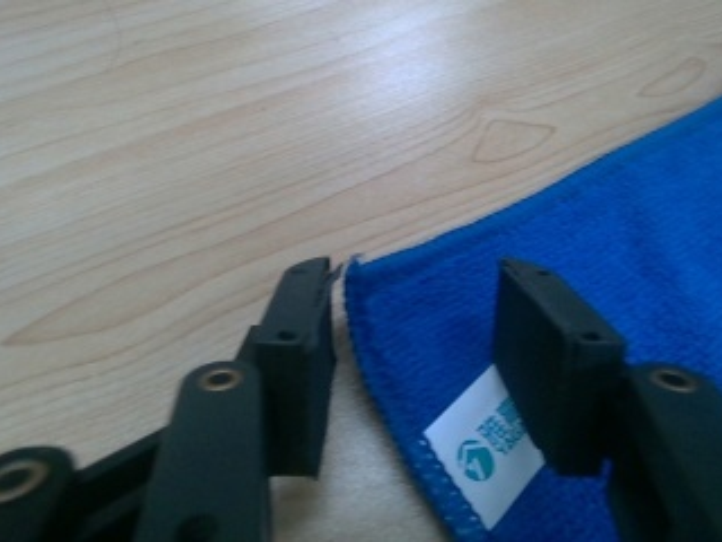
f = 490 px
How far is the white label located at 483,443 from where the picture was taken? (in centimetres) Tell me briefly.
9.6cm from the camera.
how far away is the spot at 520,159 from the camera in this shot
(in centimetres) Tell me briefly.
Maybe 14.5cm.
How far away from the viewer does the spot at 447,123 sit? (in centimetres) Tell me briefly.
Looks like 15.1cm.
